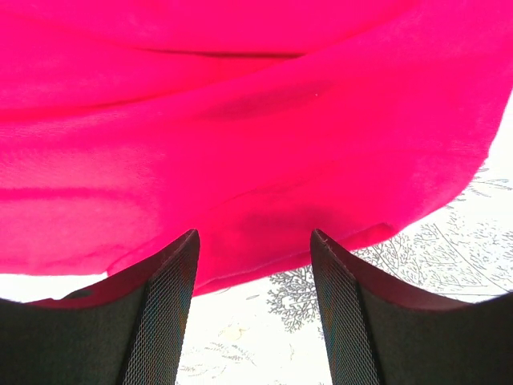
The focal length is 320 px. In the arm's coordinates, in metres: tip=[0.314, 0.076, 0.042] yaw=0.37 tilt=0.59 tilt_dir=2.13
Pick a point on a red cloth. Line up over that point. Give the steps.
Red cloth: pixel (253, 123)
Where the gripper would land: (261, 214)
Offset right in the image ≈ -0.004 m
Offset up in the image ≈ 0.050 m
Image right, in the arm's axes = (cos(yaw), sin(yaw)) = (cos(0.37), sin(0.37)) = (0.932, 0.362)
Image up, in the arm's axes = (-sin(yaw), cos(yaw)) = (-0.362, 0.932)
Move = offset right × image right + offset up × image up = -0.004 × (0.932, 0.362) + 0.050 × (-0.362, 0.932) = (-0.022, 0.045) m
Goal = tip + move = (0.314, 0.076) + (-0.022, 0.045) = (0.292, 0.121) m
Length of the move = √((-0.022)² + 0.045²) = 0.050 m
Lined up before the move (within 0.02 m)? 0.050 ≥ 0.02, so no
